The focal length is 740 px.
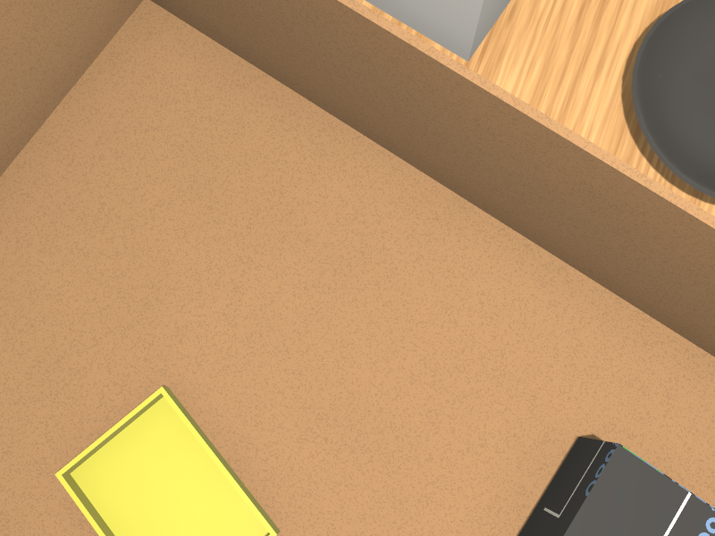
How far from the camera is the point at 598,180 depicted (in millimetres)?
387

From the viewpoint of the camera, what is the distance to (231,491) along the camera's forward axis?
0.497 m

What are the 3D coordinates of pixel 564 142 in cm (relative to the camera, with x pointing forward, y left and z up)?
(37.4, -10.5, 6.3)

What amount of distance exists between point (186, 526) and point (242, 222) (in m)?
0.212

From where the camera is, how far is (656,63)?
21.35 inches

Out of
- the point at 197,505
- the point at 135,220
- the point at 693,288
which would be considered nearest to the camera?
the point at 693,288

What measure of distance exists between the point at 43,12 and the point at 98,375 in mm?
248

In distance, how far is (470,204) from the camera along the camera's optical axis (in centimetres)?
53.7

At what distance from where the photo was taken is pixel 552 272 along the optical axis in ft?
1.722

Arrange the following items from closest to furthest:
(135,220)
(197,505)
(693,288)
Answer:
1. (693,288)
2. (197,505)
3. (135,220)

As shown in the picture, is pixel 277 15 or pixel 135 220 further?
pixel 135 220

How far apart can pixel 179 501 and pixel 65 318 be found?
153 millimetres

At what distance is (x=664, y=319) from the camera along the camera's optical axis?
1.657ft

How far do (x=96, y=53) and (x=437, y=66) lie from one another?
30.6 cm

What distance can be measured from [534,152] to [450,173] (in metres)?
0.113

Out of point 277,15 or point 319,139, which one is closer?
point 277,15

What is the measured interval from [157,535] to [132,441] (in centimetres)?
6.4

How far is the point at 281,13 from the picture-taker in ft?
1.470

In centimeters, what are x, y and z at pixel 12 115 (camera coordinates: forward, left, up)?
(52.3, 24.4, 10.8)

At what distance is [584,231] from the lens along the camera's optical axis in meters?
0.457

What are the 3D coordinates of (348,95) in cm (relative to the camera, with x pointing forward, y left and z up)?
(49.8, 0.6, 11.6)

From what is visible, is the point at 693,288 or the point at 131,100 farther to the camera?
the point at 131,100

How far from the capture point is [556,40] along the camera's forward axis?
0.565 m
